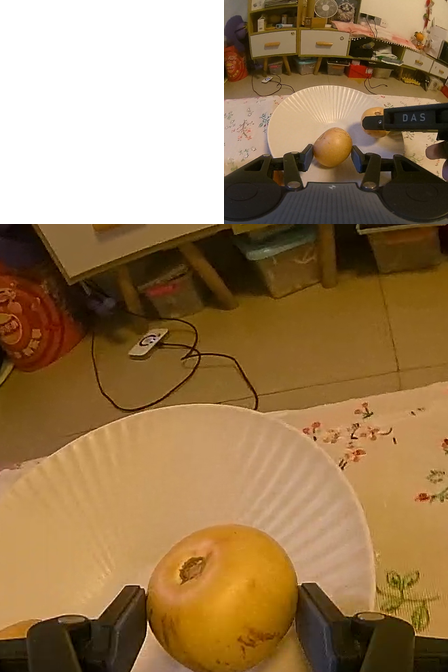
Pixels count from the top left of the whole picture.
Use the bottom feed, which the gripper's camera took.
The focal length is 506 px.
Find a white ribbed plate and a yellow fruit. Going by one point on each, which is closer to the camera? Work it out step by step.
White ribbed plate: at (169, 465), depth ≈ 24.9 cm
Yellow fruit: at (225, 590), depth ≈ 13.5 cm
Comparison: 13.5 < 24.9
Closer to the camera: yellow fruit
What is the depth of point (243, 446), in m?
0.228
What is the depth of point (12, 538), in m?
0.252
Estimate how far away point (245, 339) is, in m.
0.960
